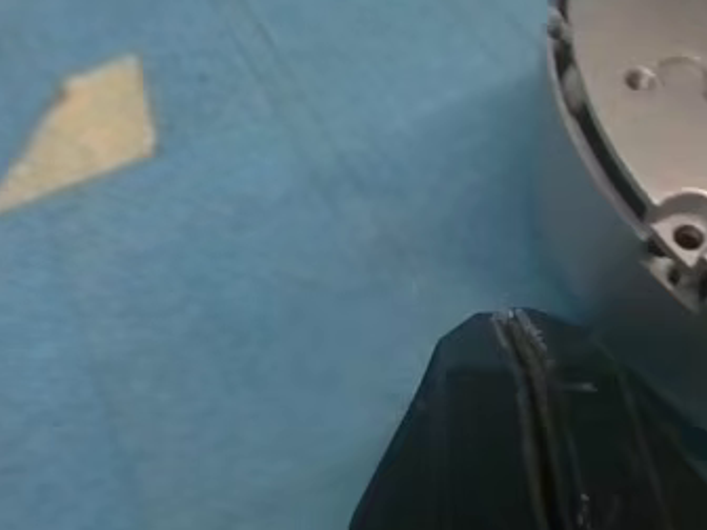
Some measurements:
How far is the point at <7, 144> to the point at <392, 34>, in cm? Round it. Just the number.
7
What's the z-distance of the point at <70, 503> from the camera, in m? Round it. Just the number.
0.11
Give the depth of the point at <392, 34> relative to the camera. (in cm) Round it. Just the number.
15
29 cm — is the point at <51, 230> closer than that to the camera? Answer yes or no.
yes
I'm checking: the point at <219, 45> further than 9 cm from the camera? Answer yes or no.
yes
